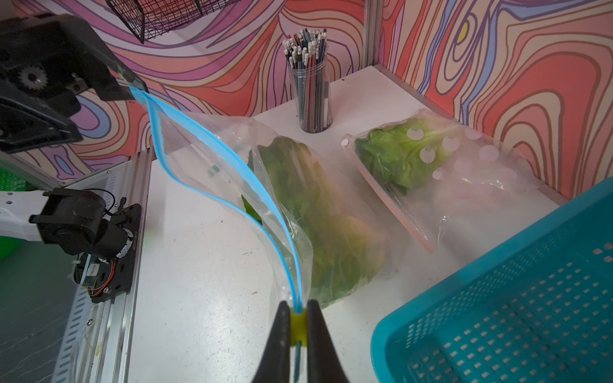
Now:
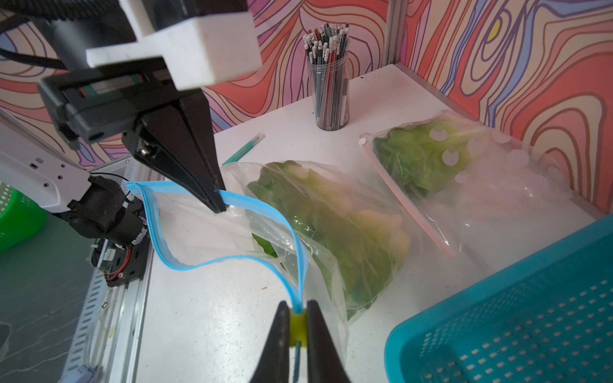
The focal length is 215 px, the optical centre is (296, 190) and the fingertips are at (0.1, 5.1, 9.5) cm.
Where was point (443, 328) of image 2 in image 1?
[432, 314]
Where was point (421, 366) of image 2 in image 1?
[409, 357]
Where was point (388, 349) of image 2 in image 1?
[374, 343]
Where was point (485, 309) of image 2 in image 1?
[471, 292]
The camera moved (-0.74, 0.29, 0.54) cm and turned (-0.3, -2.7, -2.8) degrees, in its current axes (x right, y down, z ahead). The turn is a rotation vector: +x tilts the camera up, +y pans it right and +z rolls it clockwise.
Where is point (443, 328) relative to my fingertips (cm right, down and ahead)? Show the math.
In image 1: (432, 314)
Lens distortion: small
Without the rotation = (432, 314) rotated by (0.3, 2.7, 2.8) degrees = (440, 323)
Parallax in y = 323 − 328 = -5 px, too small to triangulate
Estimated depth ≈ 21.6 cm
Right of the camera ≈ 14.9 cm
Down from the camera ≈ 12.9 cm
From the fingertips = (right, down, depth) − fingertips = (14.9, 12.9, 21.6) − (0.1, 5.1, 9.5) = (14.8, 7.8, 12.1) cm
Between the fingers? no
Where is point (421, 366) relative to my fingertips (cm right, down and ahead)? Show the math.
In image 1: (409, 357)
Lens distortion: small
Without the rotation = (409, 357) rotated by (0.3, 2.7, 2.8) degrees = (413, 365)
Parallax in x = 413 − 421 = -8 px, too small to triangulate
Estimated depth ≈ 25.3 cm
Right of the camera ≈ 14.9 cm
Down from the camera ≈ 19.4 cm
From the fingertips = (right, down, depth) − fingertips = (14.9, 19.4, 25.3) − (0.1, 5.1, 9.5) = (14.8, 14.3, 15.8) cm
Between the fingers? no
